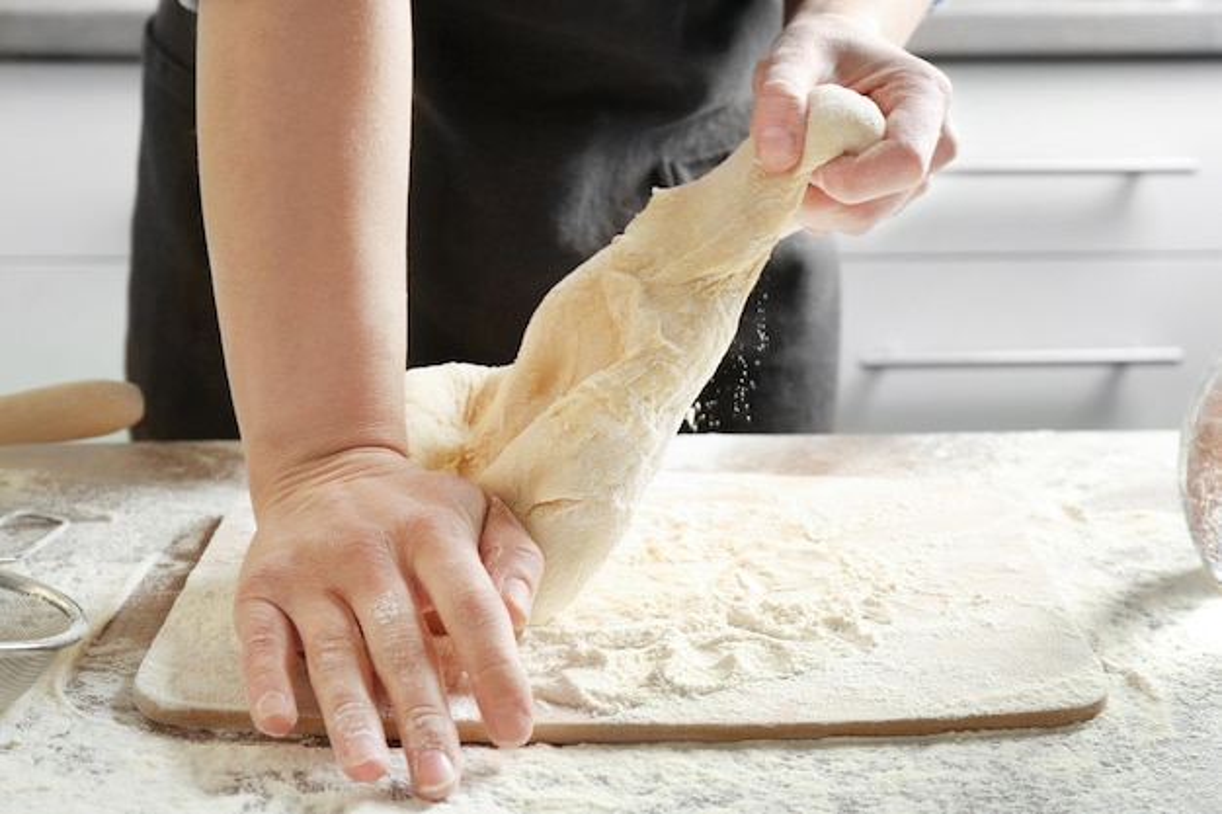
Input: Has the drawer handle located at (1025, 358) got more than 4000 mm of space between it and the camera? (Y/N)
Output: N
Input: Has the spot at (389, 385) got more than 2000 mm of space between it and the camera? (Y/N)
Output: N
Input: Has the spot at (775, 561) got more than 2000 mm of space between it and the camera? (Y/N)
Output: N
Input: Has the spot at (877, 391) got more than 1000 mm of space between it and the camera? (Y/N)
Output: Y
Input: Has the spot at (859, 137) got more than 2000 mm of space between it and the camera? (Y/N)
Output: N
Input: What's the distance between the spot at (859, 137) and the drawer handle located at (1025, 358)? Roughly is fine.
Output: Around 0.98 m, point to point.
